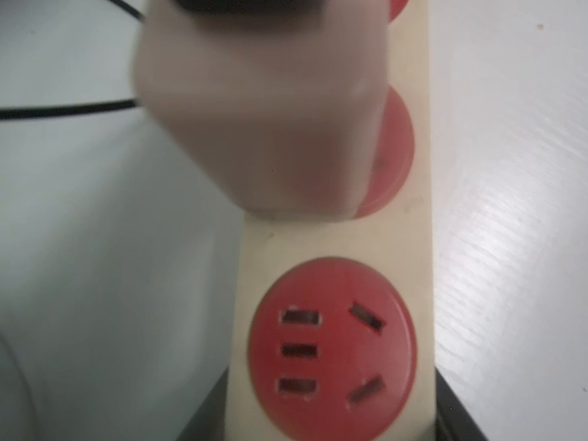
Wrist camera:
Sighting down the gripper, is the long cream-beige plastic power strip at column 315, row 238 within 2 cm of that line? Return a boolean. false
